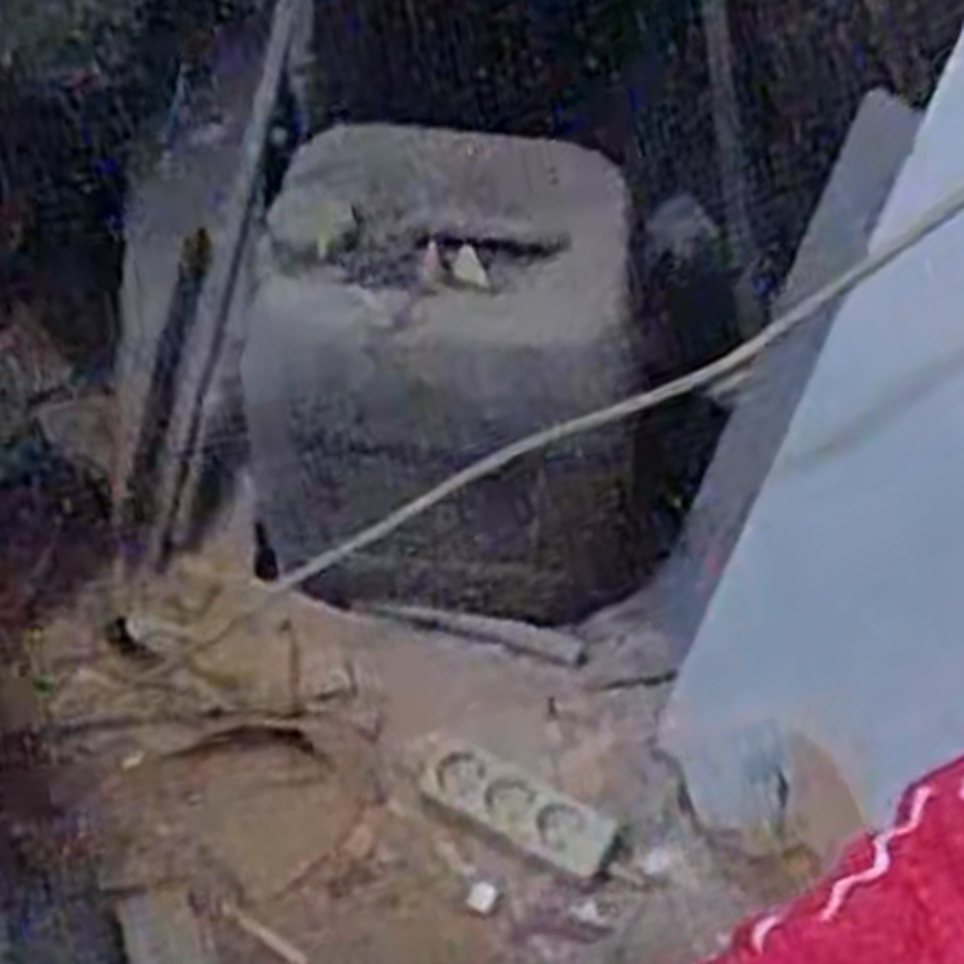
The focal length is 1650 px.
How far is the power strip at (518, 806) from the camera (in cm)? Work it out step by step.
Edges: (414, 751), (609, 858)
Real size ≈ 17.7 cm
Apparent size = √((609 − 414)² + (858 − 751)²) = 222 px
Distance from the camera = focal length × real size ÷ apparent size = 1650 × 17.7 ÷ 222 = 131.6 cm
